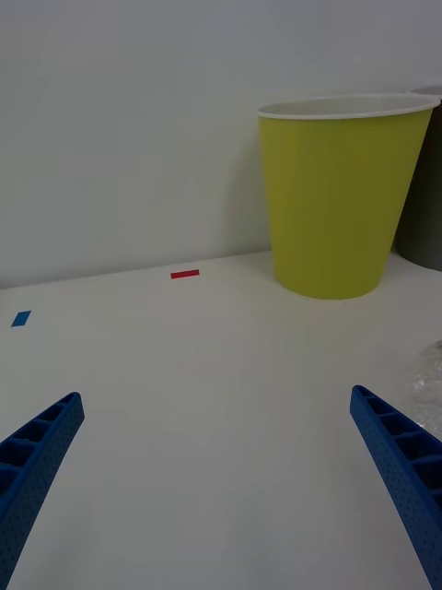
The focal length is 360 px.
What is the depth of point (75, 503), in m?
0.28
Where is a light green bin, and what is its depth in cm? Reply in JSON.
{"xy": [338, 194], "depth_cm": 40.4}
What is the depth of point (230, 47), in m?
0.47
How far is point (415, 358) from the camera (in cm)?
38.9
